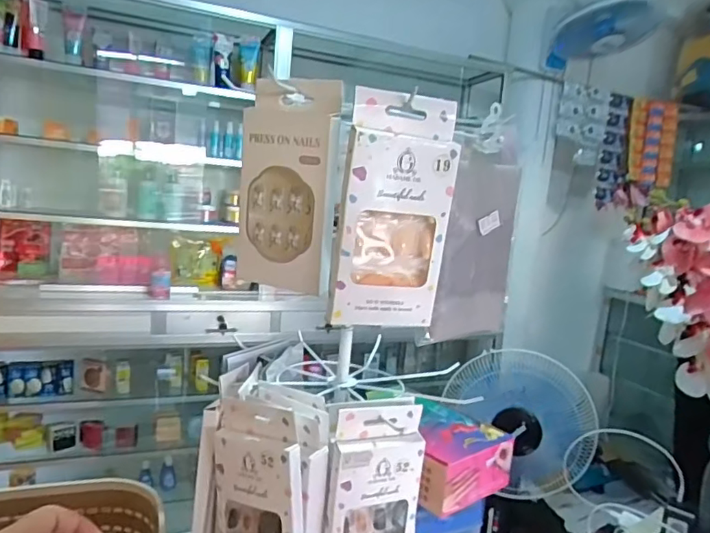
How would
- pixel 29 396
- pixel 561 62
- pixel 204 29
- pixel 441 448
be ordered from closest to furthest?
pixel 441 448 < pixel 29 396 < pixel 204 29 < pixel 561 62

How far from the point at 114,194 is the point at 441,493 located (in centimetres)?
157.6

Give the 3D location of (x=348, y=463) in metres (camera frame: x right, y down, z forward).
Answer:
(-0.004, 0.137, 0.379)

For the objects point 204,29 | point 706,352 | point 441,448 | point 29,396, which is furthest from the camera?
point 204,29

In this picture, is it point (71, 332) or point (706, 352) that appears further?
point (71, 332)

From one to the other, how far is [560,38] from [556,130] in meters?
0.403

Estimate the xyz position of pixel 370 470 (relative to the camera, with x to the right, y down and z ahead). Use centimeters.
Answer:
(1.1, 14.6, 39.0)

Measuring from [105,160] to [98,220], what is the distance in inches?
9.12

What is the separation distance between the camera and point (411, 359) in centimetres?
212.4

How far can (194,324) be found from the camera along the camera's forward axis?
5.692 ft

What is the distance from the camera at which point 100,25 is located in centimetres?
177.5

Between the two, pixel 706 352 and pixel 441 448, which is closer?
pixel 441 448

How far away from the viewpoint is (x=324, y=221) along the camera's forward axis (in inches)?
13.89

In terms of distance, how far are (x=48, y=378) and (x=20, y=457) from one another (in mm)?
272

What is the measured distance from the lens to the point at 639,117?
2494 millimetres

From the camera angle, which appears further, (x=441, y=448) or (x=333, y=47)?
(x=333, y=47)

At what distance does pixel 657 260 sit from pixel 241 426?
36.45 inches

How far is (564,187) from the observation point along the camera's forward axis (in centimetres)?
257.6

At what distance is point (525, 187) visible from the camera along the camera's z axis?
2.535 m

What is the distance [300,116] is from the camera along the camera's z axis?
35.4 cm

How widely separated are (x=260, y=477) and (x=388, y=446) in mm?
93

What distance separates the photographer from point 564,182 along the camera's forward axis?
8.445ft

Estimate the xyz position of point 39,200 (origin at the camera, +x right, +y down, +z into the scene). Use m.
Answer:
(-1.040, -0.218, 1.794)
